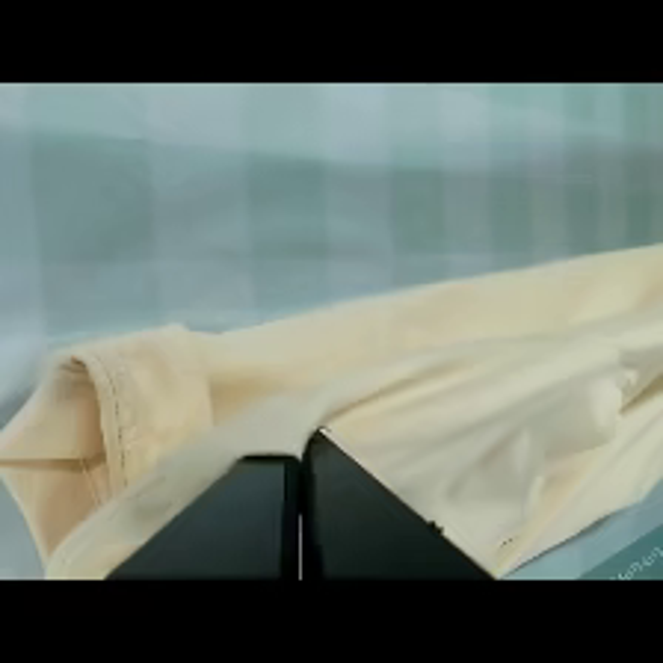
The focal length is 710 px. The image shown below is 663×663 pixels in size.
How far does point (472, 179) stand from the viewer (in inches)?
13.83

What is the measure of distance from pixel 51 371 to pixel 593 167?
0.353 metres

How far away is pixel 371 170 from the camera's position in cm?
30.5

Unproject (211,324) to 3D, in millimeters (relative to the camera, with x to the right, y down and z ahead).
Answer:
(-35, -7, 252)

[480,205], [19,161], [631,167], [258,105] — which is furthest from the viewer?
[631,167]

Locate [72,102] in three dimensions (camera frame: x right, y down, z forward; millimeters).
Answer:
(-73, -74, 219)

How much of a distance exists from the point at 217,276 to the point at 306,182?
2.28 inches

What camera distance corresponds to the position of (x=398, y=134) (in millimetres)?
315

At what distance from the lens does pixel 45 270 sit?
0.700ft

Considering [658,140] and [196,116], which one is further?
[658,140]

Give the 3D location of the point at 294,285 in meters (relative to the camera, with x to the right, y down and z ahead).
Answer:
(-0.006, -0.022, 0.277)

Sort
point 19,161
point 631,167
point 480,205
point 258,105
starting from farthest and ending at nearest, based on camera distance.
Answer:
1. point 631,167
2. point 480,205
3. point 258,105
4. point 19,161

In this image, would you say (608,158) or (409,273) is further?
(608,158)

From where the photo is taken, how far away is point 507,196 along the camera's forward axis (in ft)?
1.220

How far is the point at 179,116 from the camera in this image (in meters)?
0.243

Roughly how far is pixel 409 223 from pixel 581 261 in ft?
0.500

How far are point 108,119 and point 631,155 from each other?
1.210 feet

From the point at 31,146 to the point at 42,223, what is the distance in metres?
0.023

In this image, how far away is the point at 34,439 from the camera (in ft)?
0.673

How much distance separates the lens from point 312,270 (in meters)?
0.283

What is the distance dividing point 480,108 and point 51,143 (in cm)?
22.3

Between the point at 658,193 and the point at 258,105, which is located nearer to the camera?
the point at 258,105

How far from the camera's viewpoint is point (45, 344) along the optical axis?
213 mm
